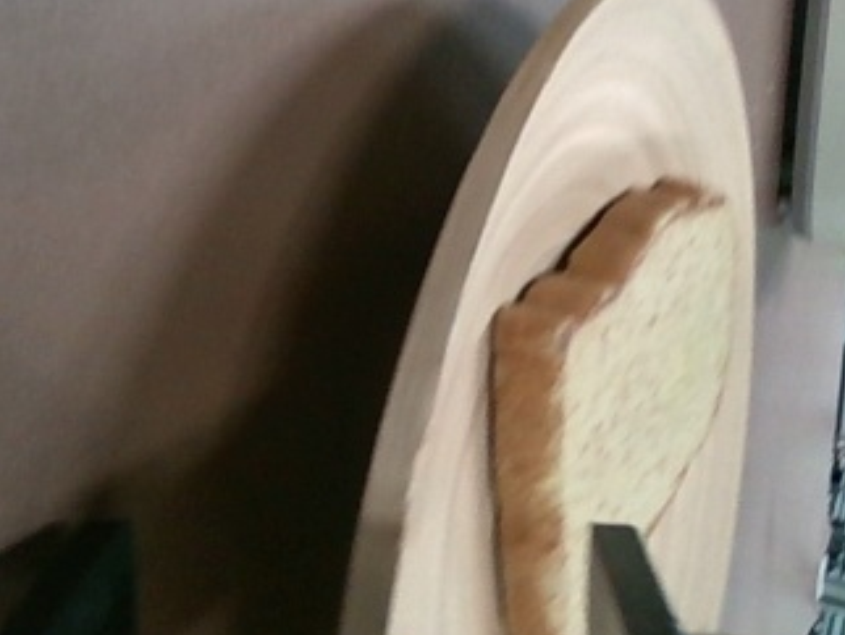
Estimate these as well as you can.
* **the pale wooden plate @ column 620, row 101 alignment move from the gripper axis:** 6 cm to the right and 8 cm up
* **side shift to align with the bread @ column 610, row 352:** 6 cm to the right
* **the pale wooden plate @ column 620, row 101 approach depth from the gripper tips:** 11 cm
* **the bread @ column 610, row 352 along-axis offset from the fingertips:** 10 cm
